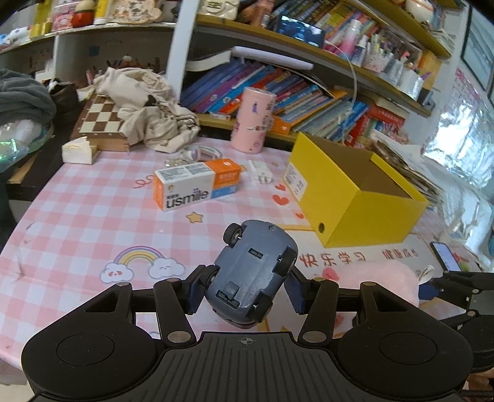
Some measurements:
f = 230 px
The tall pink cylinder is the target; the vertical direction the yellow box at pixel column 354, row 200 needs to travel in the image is up.
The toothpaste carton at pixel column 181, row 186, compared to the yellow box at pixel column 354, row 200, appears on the left side in the image.
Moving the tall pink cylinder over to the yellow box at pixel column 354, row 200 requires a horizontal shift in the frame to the right.
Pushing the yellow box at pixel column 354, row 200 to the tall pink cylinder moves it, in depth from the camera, farther
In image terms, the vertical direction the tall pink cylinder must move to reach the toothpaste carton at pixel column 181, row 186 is down.
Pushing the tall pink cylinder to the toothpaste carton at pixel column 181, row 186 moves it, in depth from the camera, closer
